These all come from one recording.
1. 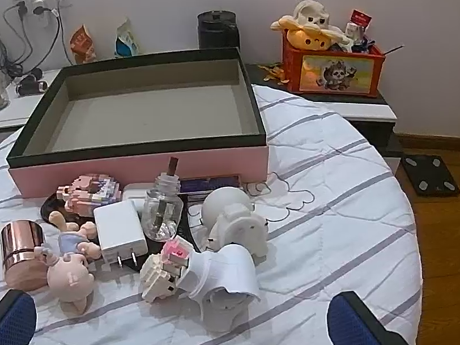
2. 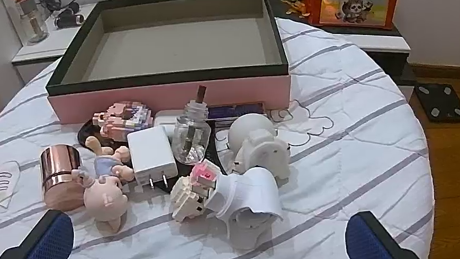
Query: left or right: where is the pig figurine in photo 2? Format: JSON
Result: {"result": "left"}
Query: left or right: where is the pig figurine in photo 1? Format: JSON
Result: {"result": "left"}
